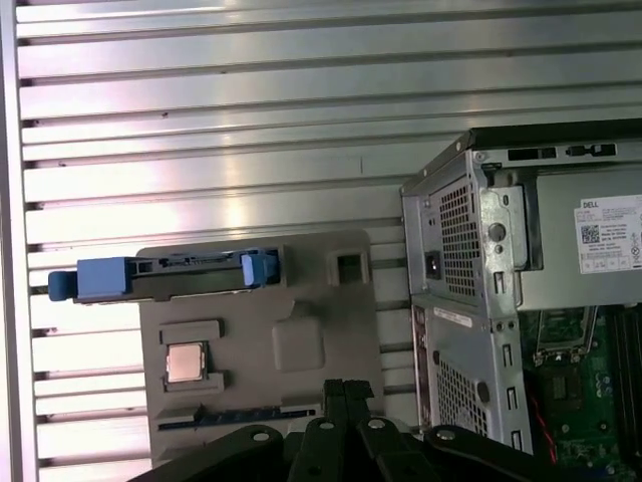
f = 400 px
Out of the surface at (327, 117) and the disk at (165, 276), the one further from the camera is the surface at (327, 117).
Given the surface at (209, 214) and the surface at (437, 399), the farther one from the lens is the surface at (209, 214).
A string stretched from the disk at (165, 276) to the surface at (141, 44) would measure 11.1in.
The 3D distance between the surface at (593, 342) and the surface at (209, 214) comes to 14.9in.
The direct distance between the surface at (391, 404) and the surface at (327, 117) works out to 11.0in.
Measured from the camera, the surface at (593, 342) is 14.3in away.
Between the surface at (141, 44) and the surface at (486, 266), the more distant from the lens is the surface at (141, 44).
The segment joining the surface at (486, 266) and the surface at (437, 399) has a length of 5.8in.
